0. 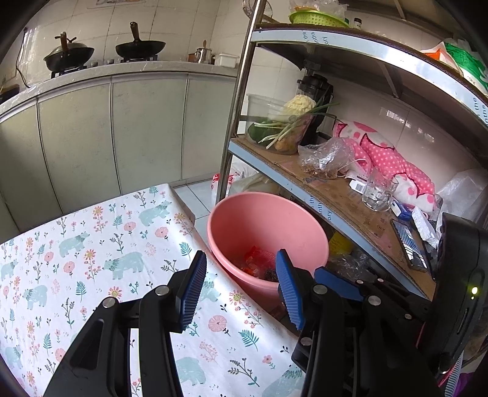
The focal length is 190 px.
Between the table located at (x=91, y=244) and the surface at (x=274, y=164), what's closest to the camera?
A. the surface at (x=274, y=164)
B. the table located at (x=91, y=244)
B. the table located at (x=91, y=244)
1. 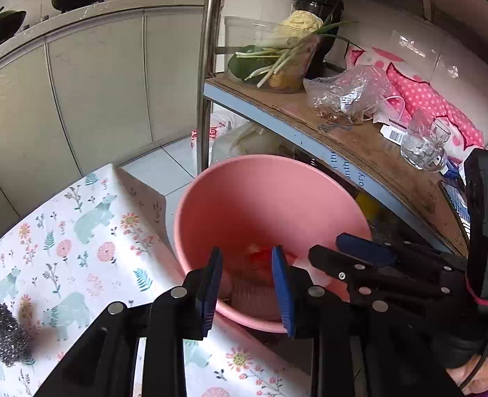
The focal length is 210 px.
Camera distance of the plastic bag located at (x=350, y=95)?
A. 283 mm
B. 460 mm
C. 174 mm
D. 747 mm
A. 283 mm
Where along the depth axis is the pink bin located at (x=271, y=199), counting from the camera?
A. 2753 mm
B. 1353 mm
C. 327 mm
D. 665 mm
C. 327 mm
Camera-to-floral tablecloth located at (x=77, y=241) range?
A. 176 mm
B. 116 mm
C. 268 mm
A. 176 mm
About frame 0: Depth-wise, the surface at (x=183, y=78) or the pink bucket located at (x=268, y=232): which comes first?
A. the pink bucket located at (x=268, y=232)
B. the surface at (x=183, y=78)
A. the pink bucket located at (x=268, y=232)
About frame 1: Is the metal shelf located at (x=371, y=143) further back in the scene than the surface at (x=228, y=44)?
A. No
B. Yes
A. No
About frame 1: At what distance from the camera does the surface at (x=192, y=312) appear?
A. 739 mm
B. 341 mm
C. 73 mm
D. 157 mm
C. 73 mm
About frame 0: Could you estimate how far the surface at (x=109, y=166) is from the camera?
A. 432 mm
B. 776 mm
B. 776 mm
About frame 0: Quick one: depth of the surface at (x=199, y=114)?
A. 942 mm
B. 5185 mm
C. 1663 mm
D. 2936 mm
A. 942 mm
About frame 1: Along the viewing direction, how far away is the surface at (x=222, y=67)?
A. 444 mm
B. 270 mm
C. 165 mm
A. 444 mm
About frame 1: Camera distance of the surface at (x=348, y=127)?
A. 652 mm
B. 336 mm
B. 336 mm
